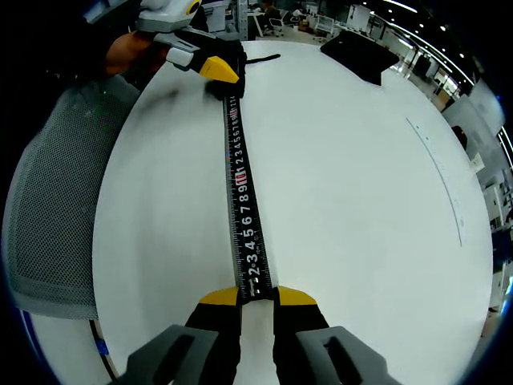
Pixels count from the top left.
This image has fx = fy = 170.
Let me know whether the black tape measure exceeds 1 cm in width. -> yes
